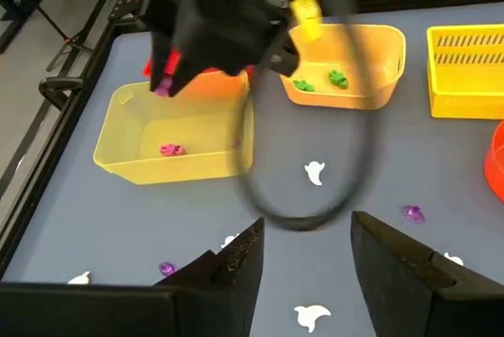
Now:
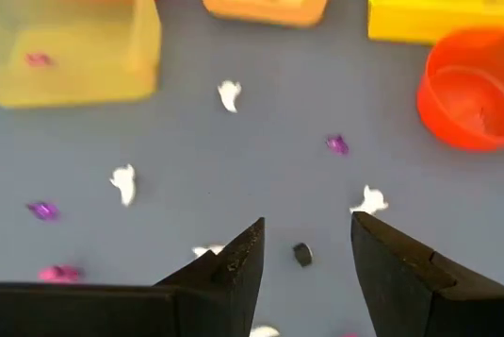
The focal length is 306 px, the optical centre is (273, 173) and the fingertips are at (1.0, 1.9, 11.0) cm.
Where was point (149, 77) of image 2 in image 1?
[248, 159]
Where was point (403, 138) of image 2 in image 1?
[476, 207]
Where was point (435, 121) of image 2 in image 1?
out of view
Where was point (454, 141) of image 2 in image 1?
out of view
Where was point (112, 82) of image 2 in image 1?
[223, 165]
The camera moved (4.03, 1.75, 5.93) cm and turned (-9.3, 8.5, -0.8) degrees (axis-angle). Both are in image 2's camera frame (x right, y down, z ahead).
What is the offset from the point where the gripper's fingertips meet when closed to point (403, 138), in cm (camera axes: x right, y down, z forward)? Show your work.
In image 1: (476, 207)
Lens distortion: small
With the camera's turn undone = (476, 207) rotated by (9.3, -8.5, 0.8) degrees = (415, 159)
Disparity in y = 159 - 138 = 21 px
Pixels from centre = 159 - 173 = -14 px
Depth = (focal length × move down - pixels from centre × move ahead) / disparity = (306 × 1.75 - (-14) × 5.93) / 21 = (535.5 - (-83.02)) / 21 = 618.52 / 21 = 29.5 cm
Right of the camera ≈ 12.7 cm
Down from the camera ≈ -3.4 cm
Offset = (right, down, depth) - fingertips = (12.7, -3.4, 29.5) - (1.0, 1.9, 11.0) = (11.7, -5.3, 18.5) cm
If I closed now, would that point be between the fingertips? no
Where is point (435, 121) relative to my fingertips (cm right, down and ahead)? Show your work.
In image 1: out of view, so can't triangulate
Depth by eye ≈ 27.6 cm
Right of the camera ≈ 14.8 cm
Down from the camera ≈ -4.7 cm
Offset = (right, down, depth) - fingertips = (14.8, -4.7, 27.6) - (1.0, 1.9, 11.0) = (13.8, -6.6, 16.6) cm
If I closed now, would that point be between the fingertips? no
